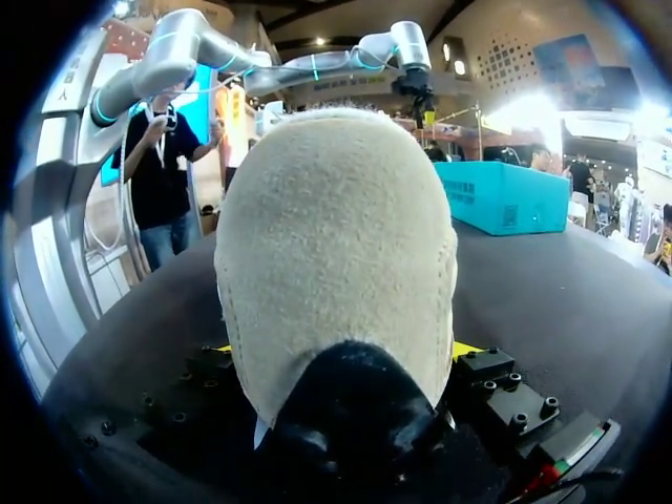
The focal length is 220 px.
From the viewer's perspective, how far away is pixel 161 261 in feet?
2.794

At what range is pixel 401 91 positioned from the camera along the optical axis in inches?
19.09

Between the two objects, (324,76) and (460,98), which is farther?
(460,98)

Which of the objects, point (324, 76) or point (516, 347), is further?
point (324, 76)

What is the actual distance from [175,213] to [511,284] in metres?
1.417

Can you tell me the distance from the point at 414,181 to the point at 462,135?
6.069 m

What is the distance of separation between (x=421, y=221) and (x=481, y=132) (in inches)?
237.98

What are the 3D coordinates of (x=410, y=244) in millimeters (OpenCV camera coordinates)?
(14, -3, 51)

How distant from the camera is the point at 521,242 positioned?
0.321 meters

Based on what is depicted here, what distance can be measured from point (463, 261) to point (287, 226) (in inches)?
10.54

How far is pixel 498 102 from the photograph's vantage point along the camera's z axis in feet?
10.855

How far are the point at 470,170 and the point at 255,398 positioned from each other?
499 mm

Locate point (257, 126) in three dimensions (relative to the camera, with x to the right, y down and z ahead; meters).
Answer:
(-0.592, -0.838, 1.132)

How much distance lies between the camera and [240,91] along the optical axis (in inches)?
143.03

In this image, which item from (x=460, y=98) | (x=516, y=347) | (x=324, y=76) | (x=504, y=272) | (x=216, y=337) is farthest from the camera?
(x=460, y=98)

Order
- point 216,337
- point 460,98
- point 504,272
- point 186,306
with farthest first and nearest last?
point 460,98, point 504,272, point 186,306, point 216,337

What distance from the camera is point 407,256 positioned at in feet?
0.168

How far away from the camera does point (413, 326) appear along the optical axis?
53mm

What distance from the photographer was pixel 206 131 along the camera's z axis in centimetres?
99.7

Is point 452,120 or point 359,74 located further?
point 452,120

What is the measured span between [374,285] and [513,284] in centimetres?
23.1

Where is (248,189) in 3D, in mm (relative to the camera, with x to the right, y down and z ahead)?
(-26, -17, 49)

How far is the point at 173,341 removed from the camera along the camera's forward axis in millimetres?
139
